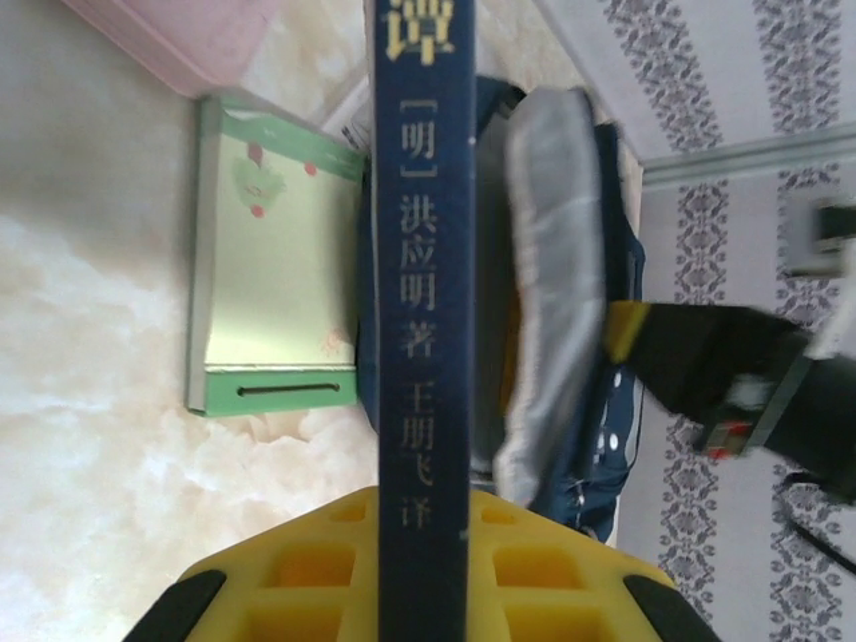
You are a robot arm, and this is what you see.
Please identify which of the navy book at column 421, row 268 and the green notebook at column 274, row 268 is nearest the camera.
the navy book
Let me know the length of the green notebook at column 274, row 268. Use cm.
14.4 centimetres
